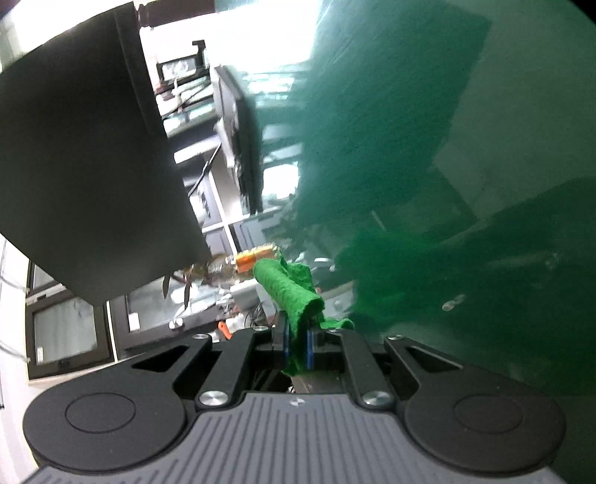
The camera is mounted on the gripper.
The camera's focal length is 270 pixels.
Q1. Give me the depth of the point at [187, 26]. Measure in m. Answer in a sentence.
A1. In camera coordinates, the point at [187, 26] has a depth of 2.117 m.

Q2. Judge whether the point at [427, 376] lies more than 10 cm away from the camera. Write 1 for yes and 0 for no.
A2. 0

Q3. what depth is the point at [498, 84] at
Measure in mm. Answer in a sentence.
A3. The point at [498, 84] sits 45 mm from the camera.

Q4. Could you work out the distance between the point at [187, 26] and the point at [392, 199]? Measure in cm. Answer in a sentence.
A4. The distance from the point at [187, 26] to the point at [392, 199] is 338.1 cm.

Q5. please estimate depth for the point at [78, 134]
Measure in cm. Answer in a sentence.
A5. The z-distance from the camera to the point at [78, 134] is 24.2 cm.

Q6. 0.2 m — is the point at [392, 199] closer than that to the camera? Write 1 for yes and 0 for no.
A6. 1

